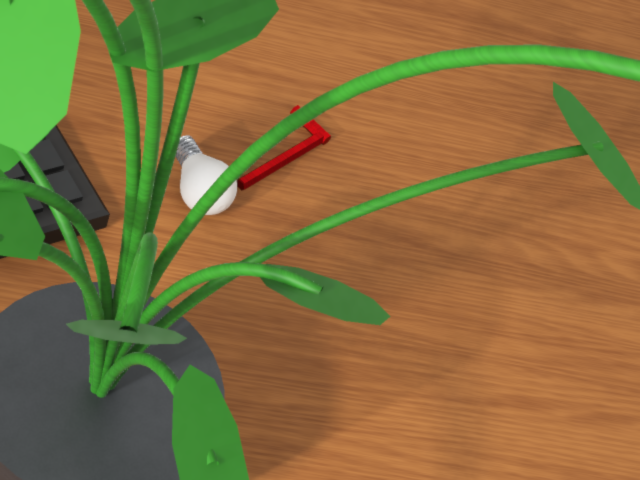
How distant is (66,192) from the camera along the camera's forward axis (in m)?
0.594

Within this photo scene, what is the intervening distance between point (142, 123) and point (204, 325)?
0.387 feet

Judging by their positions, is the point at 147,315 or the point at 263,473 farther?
the point at 263,473

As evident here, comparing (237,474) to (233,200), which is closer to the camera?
(237,474)

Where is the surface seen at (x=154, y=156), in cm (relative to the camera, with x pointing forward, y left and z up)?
(35.3, 4.3, 2.2)

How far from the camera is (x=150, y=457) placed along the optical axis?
0.455 meters

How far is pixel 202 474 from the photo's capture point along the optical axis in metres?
0.372

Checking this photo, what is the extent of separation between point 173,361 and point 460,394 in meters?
0.176

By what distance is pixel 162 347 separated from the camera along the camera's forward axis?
48.3 cm

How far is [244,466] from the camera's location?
0.384m

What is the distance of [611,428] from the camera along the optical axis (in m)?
0.624

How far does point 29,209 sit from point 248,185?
0.955ft

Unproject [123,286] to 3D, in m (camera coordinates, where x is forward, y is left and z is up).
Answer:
(0.412, 0.060, -0.014)

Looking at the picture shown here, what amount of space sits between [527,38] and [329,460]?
1.046 feet

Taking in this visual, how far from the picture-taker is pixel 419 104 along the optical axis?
71.9 centimetres

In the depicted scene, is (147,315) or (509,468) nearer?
(147,315)

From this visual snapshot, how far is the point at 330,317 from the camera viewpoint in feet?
2.019
